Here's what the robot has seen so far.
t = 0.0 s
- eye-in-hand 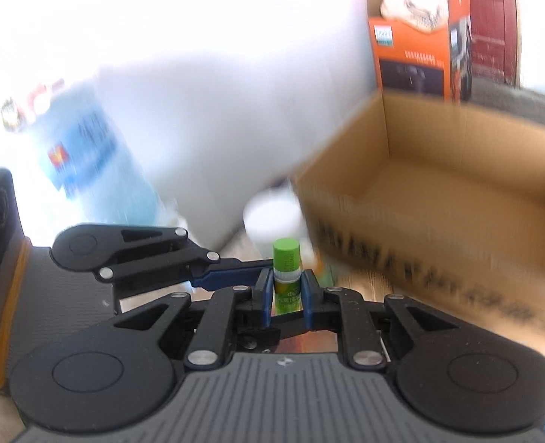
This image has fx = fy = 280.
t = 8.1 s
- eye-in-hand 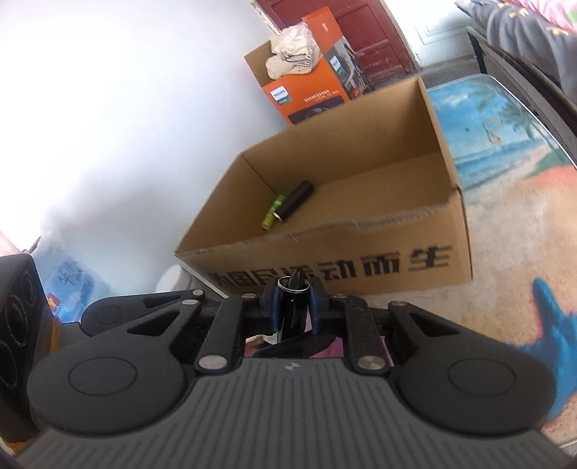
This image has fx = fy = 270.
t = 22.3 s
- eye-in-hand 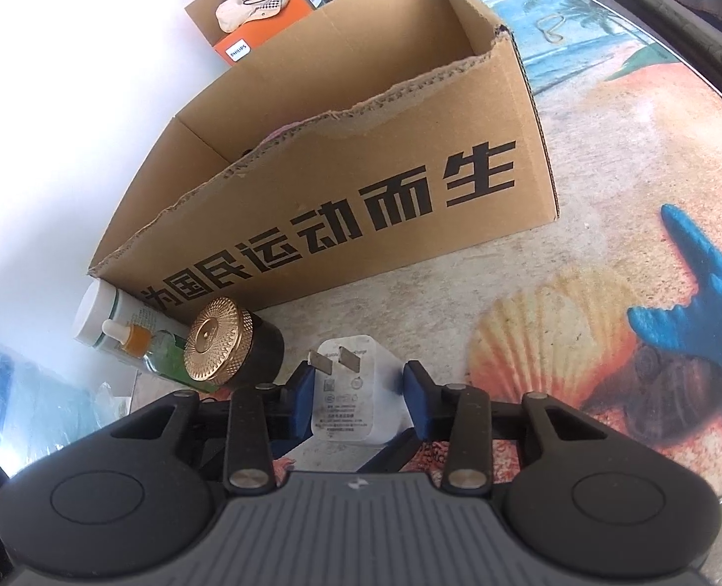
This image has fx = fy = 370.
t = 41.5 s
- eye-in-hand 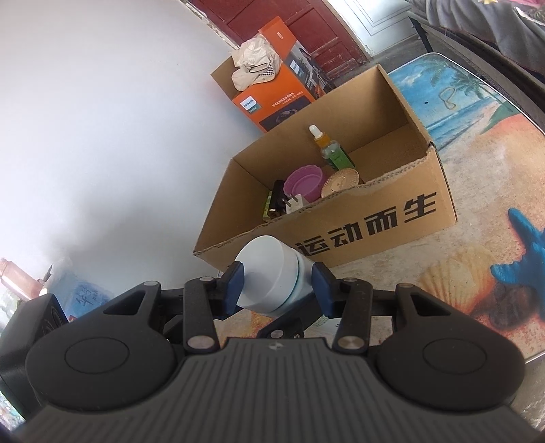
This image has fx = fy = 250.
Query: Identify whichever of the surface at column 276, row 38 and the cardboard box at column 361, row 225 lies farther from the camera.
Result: the surface at column 276, row 38
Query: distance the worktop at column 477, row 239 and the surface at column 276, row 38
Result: 1.362m
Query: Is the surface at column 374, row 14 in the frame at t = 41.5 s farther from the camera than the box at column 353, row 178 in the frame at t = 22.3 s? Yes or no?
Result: yes
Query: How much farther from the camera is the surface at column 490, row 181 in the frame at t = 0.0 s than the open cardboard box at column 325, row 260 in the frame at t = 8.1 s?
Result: 0.084m
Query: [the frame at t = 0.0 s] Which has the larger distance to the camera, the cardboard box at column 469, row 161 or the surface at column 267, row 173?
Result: the surface at column 267, row 173
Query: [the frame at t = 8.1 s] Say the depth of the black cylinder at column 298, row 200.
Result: 0.428m
